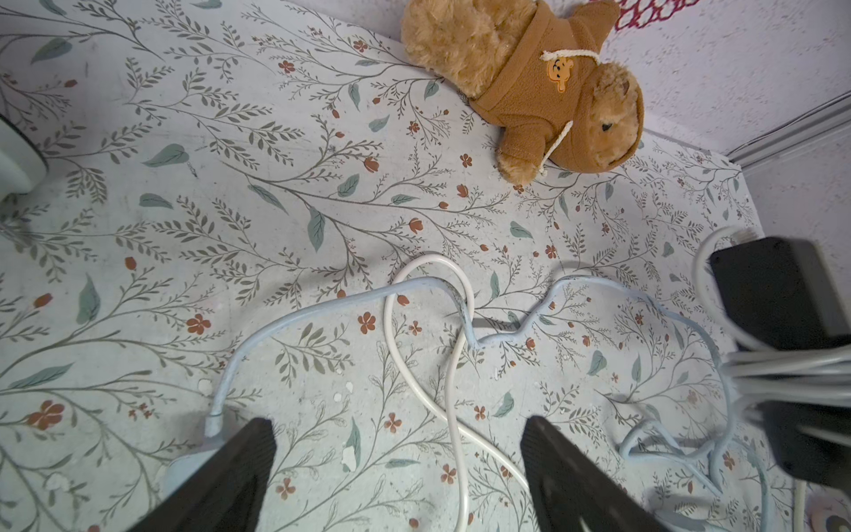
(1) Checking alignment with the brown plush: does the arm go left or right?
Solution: right
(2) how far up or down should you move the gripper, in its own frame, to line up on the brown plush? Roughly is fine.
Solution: up: 14 cm
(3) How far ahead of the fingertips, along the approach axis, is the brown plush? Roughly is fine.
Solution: 28 cm
